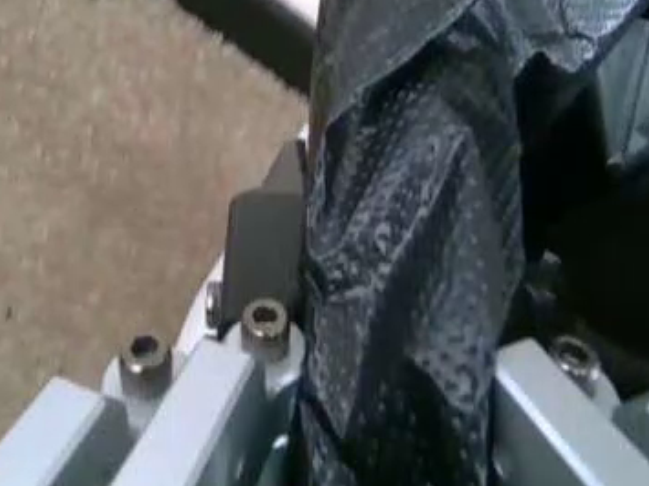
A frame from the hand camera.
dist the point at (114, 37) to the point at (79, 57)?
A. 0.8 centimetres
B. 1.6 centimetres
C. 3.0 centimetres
C
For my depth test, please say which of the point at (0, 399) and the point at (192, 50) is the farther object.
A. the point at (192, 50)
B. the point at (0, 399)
A
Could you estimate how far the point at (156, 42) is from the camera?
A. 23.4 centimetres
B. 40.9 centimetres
B
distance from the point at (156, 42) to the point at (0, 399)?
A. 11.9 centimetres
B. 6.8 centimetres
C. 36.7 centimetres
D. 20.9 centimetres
D
